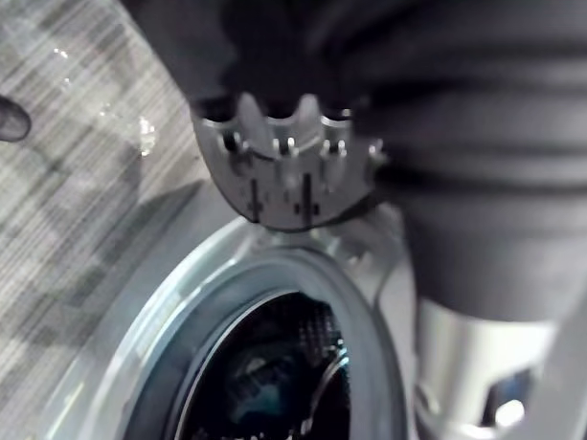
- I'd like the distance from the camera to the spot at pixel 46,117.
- 509mm
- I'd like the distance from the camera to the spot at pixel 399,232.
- 235mm
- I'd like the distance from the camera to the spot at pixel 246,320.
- 403mm
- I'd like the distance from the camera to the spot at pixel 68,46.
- 516mm
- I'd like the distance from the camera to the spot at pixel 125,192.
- 588mm
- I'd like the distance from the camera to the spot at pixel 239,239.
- 410mm
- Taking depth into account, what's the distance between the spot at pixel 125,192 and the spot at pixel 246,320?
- 376mm
